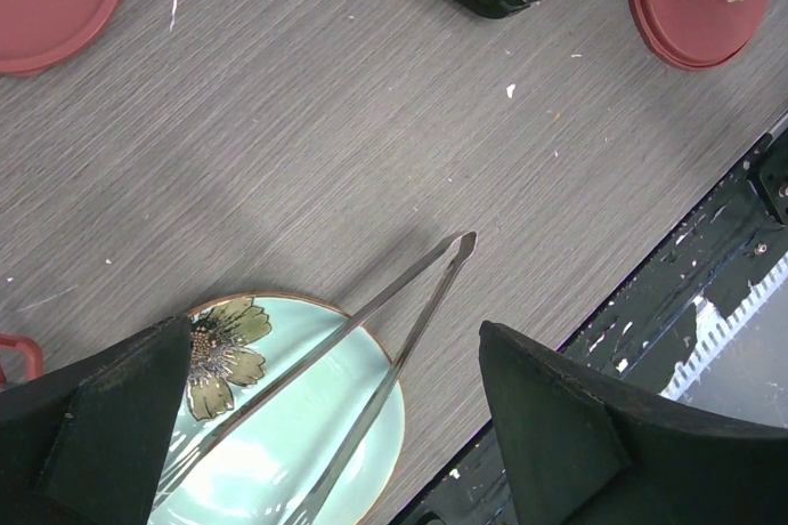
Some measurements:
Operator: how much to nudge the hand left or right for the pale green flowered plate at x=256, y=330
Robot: 5.5 cm to the left
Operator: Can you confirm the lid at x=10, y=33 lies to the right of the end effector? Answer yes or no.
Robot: no
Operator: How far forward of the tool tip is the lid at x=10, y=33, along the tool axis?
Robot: roughly 19.5 cm
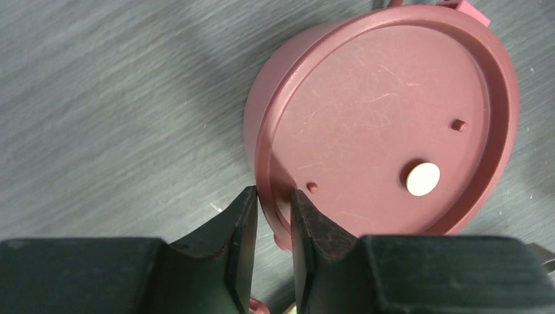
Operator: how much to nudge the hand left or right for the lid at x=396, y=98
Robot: 6.2 cm to the right
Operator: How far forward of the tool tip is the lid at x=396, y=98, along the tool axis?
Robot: roughly 3.2 cm
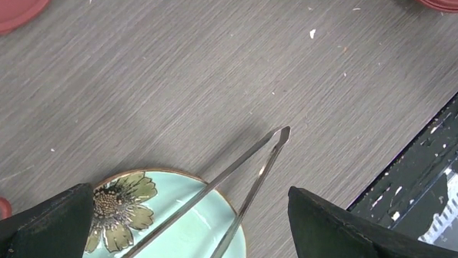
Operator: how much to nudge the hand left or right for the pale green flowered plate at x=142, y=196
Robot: 5.2 cm to the left
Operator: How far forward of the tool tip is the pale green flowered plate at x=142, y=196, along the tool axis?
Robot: roughly 10.3 cm
